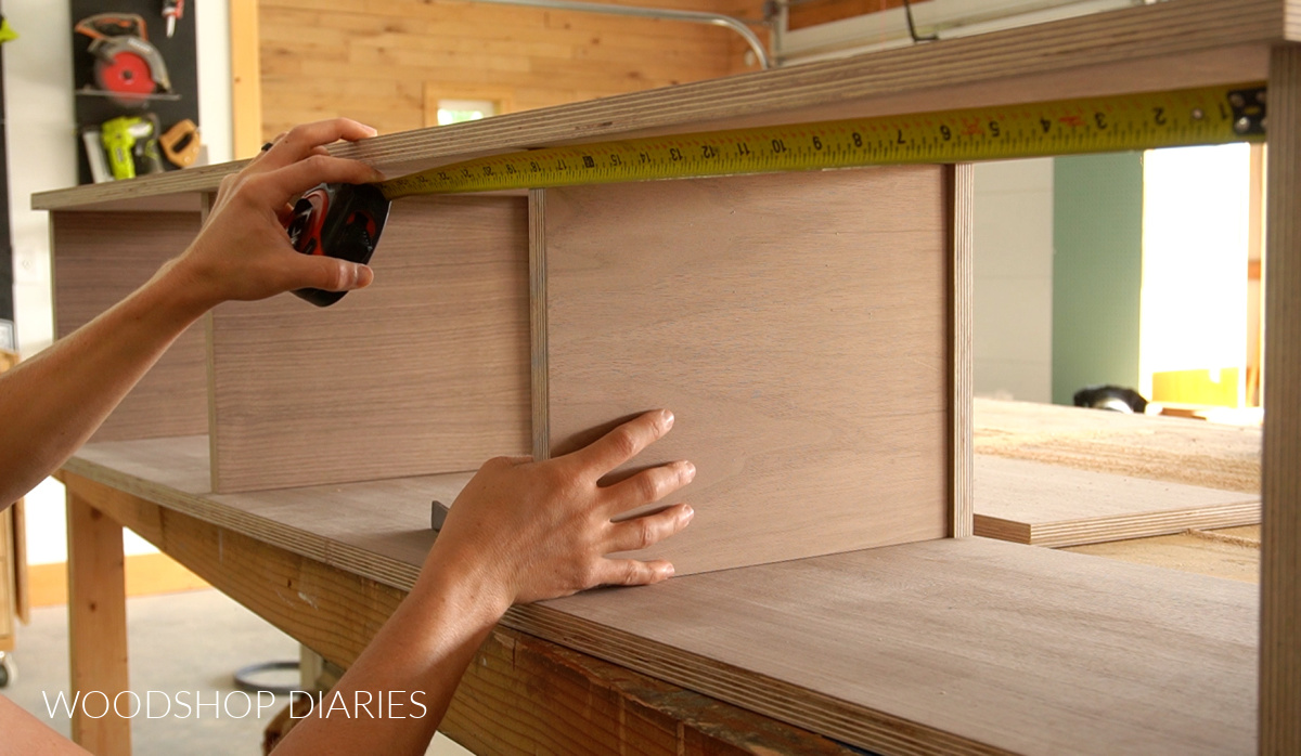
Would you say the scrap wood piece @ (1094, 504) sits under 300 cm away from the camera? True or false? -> True.
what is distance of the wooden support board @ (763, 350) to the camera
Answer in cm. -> I'd estimate 121.1 cm.
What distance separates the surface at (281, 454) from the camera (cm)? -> 154.2 cm from the camera.
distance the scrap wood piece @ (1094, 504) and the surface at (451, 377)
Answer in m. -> Straight line: 0.564 m.
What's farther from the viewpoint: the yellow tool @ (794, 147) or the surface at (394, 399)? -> The surface at (394, 399) lies farther out.
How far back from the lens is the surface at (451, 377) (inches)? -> Approximately 63.6 in.
